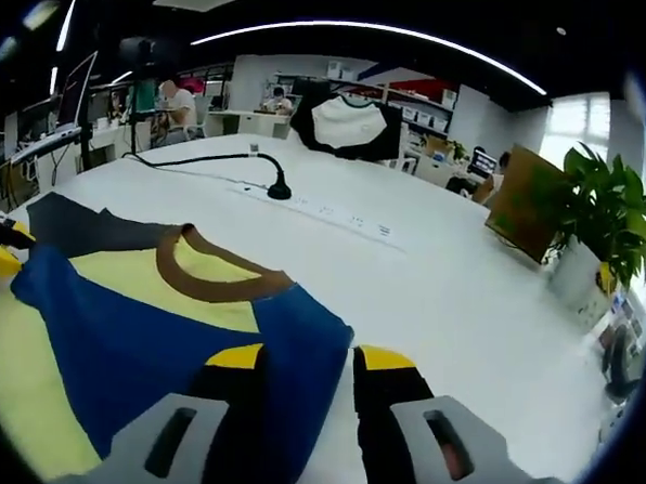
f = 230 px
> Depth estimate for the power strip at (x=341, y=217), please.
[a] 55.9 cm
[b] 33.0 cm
[b] 33.0 cm
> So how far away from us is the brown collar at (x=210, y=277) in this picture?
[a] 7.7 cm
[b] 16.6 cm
[b] 16.6 cm
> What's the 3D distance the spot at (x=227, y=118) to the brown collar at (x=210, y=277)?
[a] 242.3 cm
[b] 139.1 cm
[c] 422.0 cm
[c] 422.0 cm
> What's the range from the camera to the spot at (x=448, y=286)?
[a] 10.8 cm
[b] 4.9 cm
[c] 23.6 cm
[c] 23.6 cm
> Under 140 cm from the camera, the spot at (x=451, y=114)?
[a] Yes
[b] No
[b] No
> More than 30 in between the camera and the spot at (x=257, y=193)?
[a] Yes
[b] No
[b] No
